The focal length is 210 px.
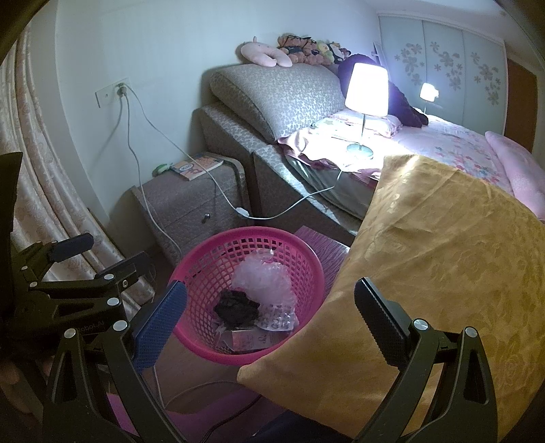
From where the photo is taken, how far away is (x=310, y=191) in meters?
0.783

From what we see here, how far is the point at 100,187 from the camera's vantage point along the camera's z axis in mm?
742

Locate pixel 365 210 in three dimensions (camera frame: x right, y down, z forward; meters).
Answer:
(0.330, -0.049, 0.678)

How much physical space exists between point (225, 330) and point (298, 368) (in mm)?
181

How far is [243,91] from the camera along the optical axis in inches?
31.76

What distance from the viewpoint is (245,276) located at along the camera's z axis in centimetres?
31.6

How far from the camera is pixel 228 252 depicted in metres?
0.336

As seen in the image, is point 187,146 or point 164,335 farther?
point 187,146

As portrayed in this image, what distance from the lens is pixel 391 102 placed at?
105.4 centimetres

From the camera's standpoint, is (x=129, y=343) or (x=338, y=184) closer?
(x=129, y=343)

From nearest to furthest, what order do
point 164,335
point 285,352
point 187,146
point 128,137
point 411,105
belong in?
point 164,335
point 285,352
point 128,137
point 187,146
point 411,105

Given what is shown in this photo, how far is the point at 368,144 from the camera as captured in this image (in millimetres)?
787

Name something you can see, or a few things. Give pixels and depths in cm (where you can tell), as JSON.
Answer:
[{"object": "dark crumpled wad", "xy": [235, 308], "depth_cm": 30.3}, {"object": "pink mesh basket", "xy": [204, 259]}, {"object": "gold pillow", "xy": [426, 266], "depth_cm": 16.2}, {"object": "clear crumpled plastic bag", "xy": [261, 278]}]

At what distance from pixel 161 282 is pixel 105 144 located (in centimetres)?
72.6

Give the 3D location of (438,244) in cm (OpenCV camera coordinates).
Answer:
(18.6, 2.3, 17.8)

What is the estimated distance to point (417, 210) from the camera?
224mm

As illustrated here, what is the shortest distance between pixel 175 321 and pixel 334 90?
1.465 meters

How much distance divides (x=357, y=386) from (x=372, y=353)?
0.088 feet
